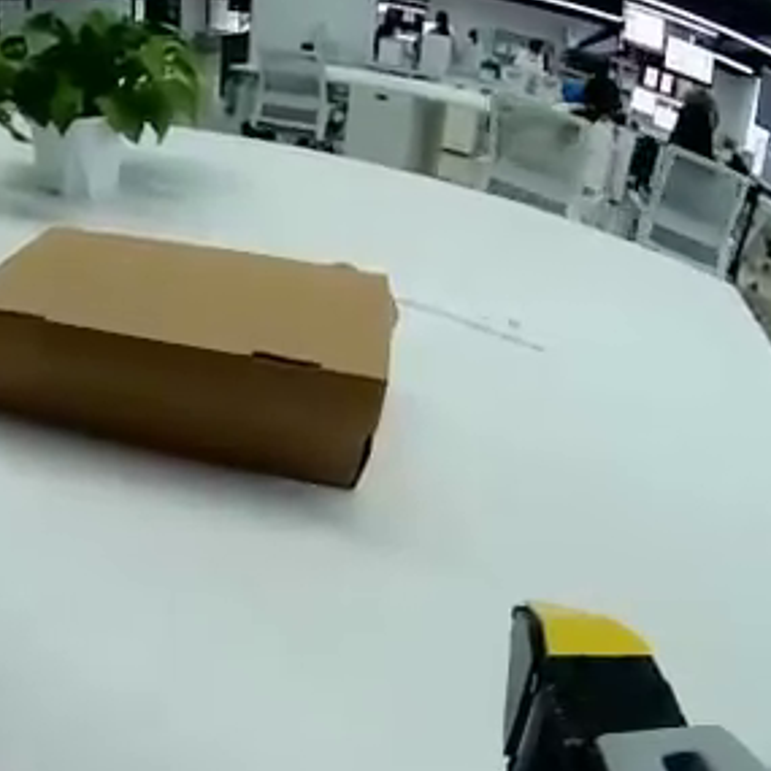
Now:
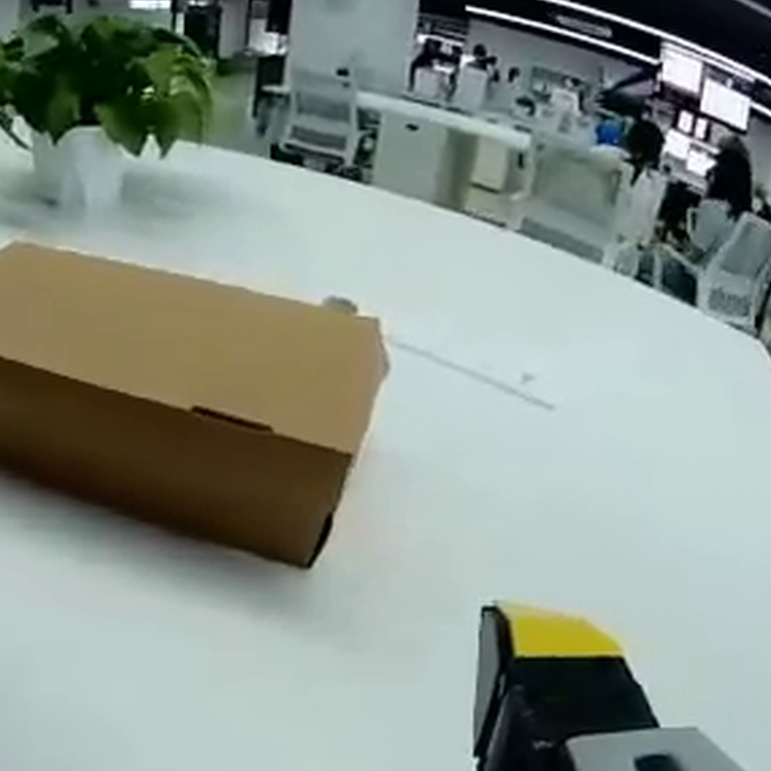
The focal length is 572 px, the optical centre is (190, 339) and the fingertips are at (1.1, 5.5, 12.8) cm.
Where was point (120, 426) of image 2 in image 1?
[183, 376]
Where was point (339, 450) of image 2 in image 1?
[379, 379]
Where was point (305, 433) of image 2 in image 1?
[349, 367]
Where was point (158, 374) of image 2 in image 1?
[210, 329]
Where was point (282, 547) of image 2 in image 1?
[327, 472]
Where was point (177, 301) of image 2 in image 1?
[211, 269]
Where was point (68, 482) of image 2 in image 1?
[125, 434]
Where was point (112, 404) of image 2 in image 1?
[170, 359]
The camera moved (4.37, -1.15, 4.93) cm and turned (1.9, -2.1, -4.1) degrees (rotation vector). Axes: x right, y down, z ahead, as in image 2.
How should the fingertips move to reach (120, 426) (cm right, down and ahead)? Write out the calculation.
Same point in image 1: (183, 376)
Lens distortion: small
Without the rotation = (183, 376) rotated by (-1.9, 2.1, 4.1) degrees = (201, 395)
Shift in x = 201 - 120 = 81 px
Pixels from centre = 201 - 190 = 11 px
Depth = (focal length * move right - pixels from centre * move ahead) / shift = (572 * 4.37 - 11 * 4.93) / 81 = (2499.64 - 54.23) / 81 = 2445.41 / 81 = 30.2 cm
Right of the camera = (x - centre x) * depth / focal length = (120 - 190) * 30.2 / 572 = -3.7 cm
Down from the camera = (y - centre y) * depth / focal length = (426 - 339) * 30.2 / 572 = 4.6 cm
From the fingertips = (right, down, depth) - fingertips = (-3.7, 4.6, 30.2) - (1.1, 5.5, 12.8) = (-4.8, -0.9, 17.4) cm
Would closing now pinch that exact spot? no
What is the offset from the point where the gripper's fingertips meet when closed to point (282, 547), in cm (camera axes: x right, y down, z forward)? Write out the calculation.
Same point in image 1: (327, 472)
Lens distortion: small
Without the rotation = (327, 472) rotated by (-1.9, 2.1, 4.1) degrees = (340, 504)
Shift in x = 340 - 282 = 58 px
Pixels from centre = 340 - 190 = 150 px
Depth = (focal length * move right - pixels from centre * move ahead) / shift = (572 * 4.37 - 150 * 4.93) / 58 = (2499.64 - 739.5) / 58 = 1760.14 / 58 = 30.3 cm
Right of the camera: about 5.2 cm
Down from the camera: about 11.7 cm
From the fingertips = (right, down, depth) - fingertips = (5.2, 11.7, 30.3) - (1.1, 5.5, 12.8) = (4.1, 6.2, 17.5) cm
Would closing now pinch that exact spot? no
